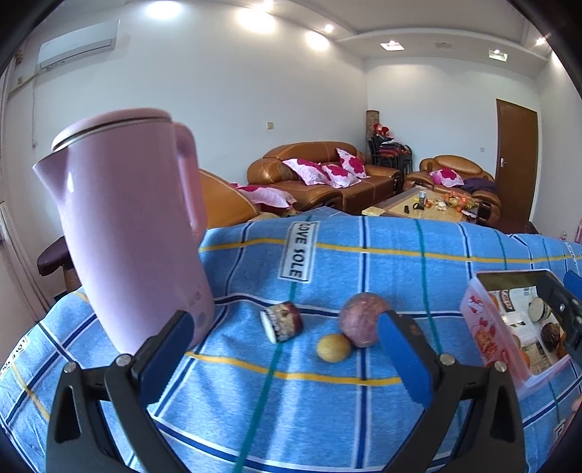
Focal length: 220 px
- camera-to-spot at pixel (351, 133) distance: 3.38 m
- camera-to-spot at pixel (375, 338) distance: 0.16 m
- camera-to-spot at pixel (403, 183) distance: 3.08 m
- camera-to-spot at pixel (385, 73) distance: 2.97 m
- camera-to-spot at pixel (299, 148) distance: 2.40 m
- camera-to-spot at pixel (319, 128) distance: 2.84 m
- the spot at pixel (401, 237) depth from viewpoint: 0.25 m
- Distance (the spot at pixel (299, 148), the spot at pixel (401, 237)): 2.44 m
